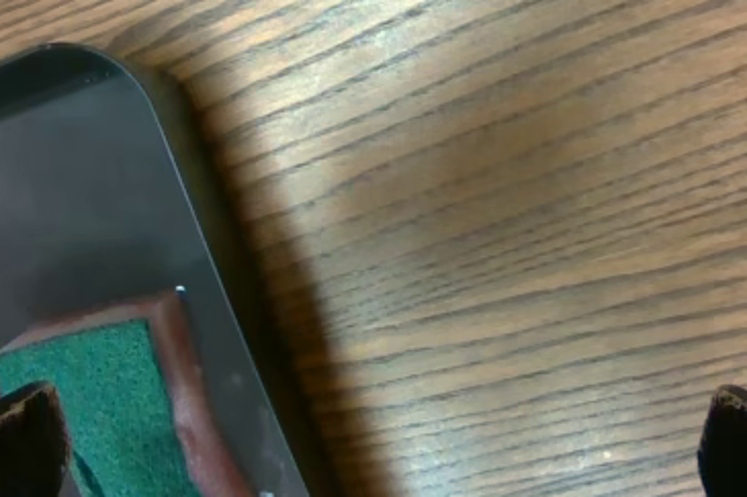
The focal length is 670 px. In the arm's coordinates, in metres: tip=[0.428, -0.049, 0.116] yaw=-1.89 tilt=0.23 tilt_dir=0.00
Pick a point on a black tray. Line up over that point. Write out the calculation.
Black tray: at (11, 203)
Going straight down, the gripper lands at: (411, 209)
Error right in the image ~ -0.135 m
Error up in the image ~ -0.002 m
Image right, in the arm's axes = (cos(yaw), sin(yaw)) = (cos(-1.89), sin(-1.89)) = (-0.314, -0.949)
Image up, in the arm's axes = (-sin(yaw), cos(yaw)) = (0.949, -0.314)
Move = error right * image right + error up * image up = -0.135 * (-0.314, -0.949) + (-0.002) * (0.949, -0.314) = (0.040, 0.129) m
New position = tip + move = (0.428, -0.049) + (0.040, 0.129) = (0.468, 0.080) m
Length of the move = sqrt(0.040**2 + 0.129**2) = 0.135 m
Lined up before the move (within 0.02 m)? 0.135 >= 0.02, so no
